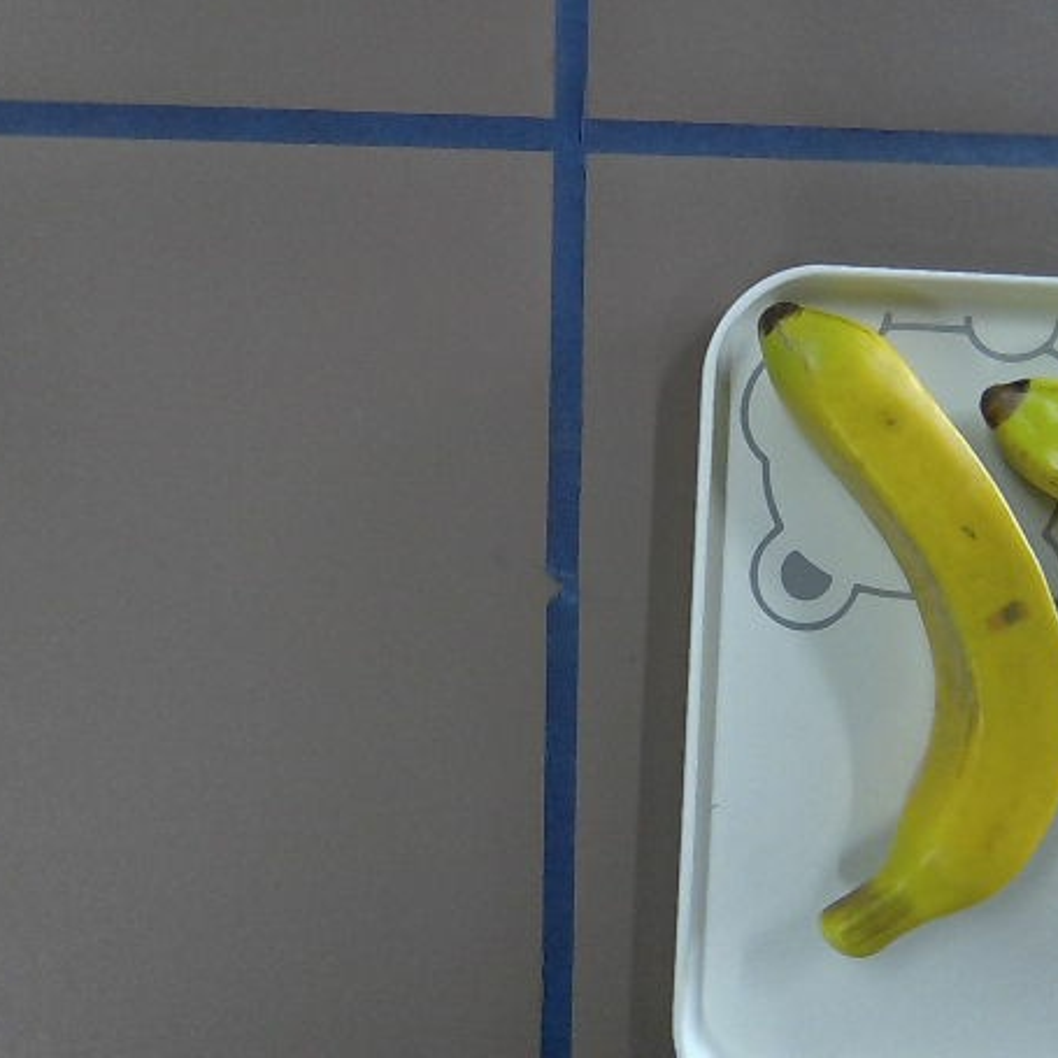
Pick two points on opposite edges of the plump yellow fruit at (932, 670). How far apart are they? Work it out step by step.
True size ~ 16.6 cm
Endpoints: (900, 356), (958, 911)
Size in the image = sqrt((958 - 900)**2 + (911 - 356)**2) = 558 px
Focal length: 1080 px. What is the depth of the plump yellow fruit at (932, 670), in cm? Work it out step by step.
Distance = focal length * true size / size in the image = 1080 * 16.6 / 558 = 32.1 cm
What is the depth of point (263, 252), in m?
0.32
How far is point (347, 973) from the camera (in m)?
0.34
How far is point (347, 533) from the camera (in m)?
0.33
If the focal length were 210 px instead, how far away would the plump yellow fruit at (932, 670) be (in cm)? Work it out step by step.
Distance = focal length * true size / size in the image = 210 * 16.6 / 558 = 6.2 cm
